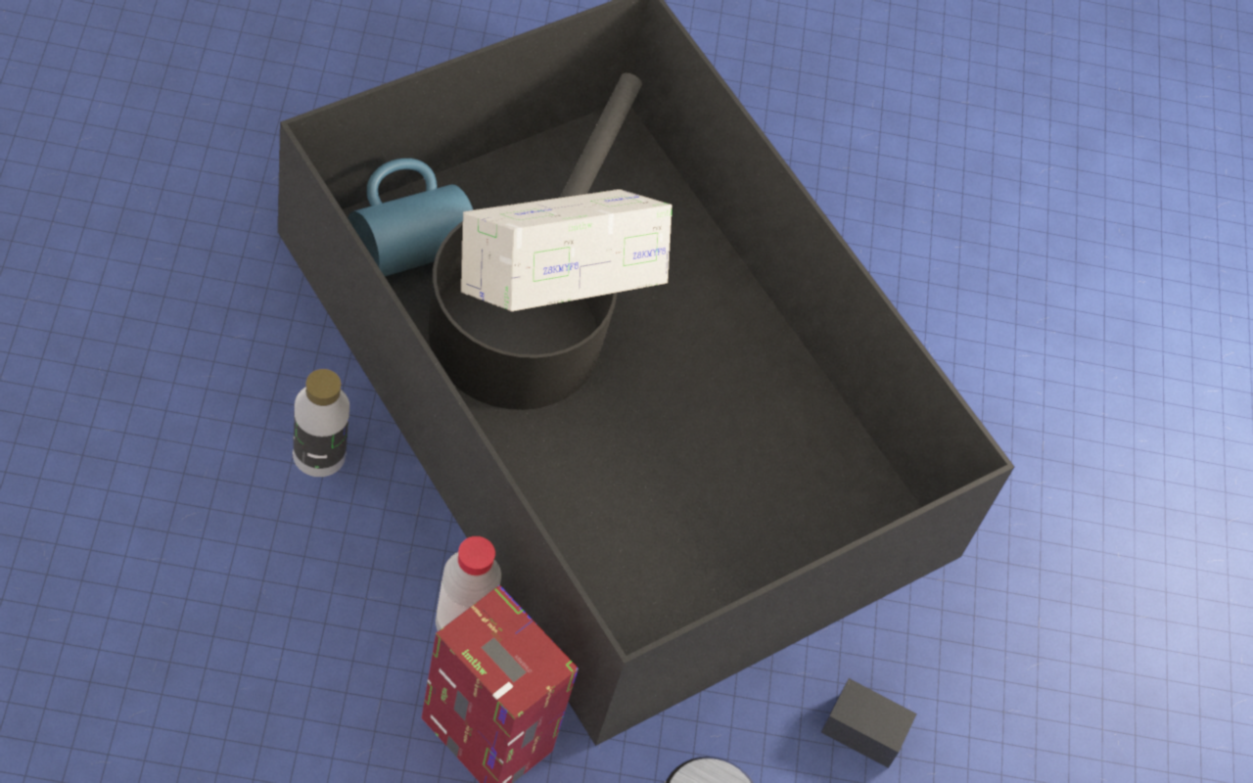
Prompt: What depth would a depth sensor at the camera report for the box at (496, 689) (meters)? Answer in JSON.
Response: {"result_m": 1.72}

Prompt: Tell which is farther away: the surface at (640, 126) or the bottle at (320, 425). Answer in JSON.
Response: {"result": "surface at (640, 126)"}

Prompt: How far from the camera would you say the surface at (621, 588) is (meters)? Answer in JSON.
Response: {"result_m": 1.97}

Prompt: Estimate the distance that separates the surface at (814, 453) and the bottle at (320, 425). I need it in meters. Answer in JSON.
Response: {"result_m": 0.47}

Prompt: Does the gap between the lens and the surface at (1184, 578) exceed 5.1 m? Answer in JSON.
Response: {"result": false}

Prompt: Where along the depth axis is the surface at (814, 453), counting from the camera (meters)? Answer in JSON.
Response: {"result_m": 2.08}

